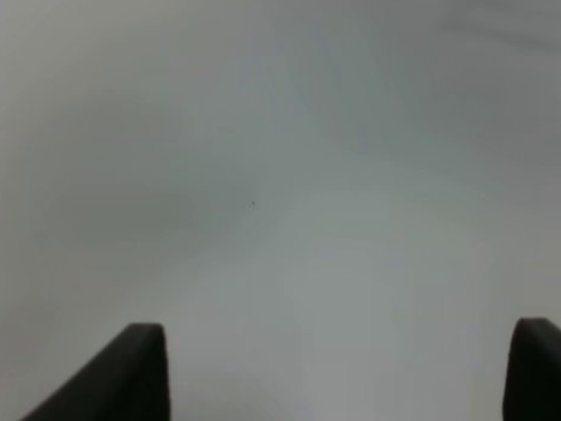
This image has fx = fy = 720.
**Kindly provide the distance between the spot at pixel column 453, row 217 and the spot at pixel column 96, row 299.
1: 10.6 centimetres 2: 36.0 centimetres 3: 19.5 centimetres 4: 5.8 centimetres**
3

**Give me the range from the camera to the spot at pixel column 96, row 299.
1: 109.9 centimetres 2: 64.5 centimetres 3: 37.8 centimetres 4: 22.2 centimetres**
3

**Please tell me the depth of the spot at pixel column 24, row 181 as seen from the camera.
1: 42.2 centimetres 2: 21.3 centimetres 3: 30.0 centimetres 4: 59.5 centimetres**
1

